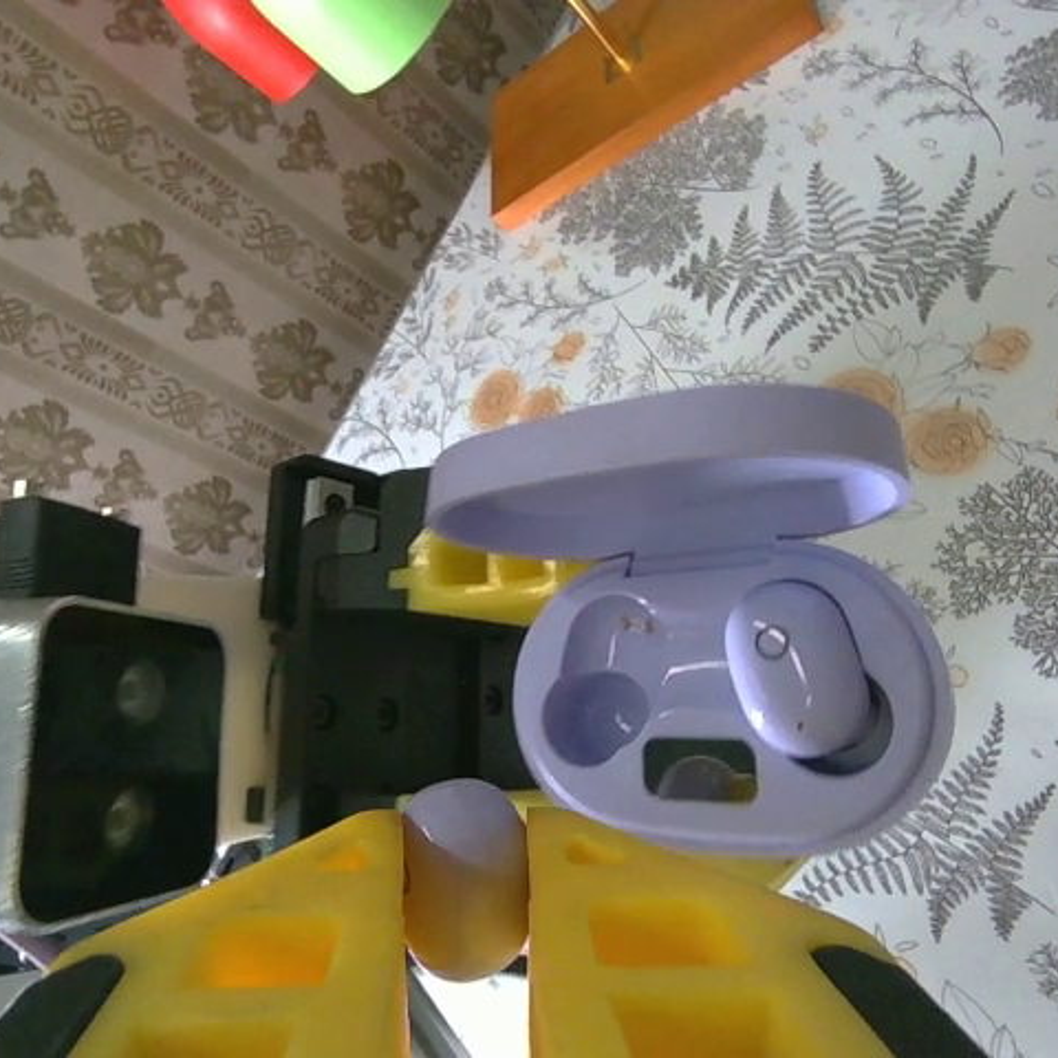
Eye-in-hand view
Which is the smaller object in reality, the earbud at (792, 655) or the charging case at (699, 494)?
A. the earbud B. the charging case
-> A.
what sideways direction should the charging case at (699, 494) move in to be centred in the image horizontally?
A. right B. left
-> B.
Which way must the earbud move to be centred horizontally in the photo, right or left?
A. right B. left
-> B.
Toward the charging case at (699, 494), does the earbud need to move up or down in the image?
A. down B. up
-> B.
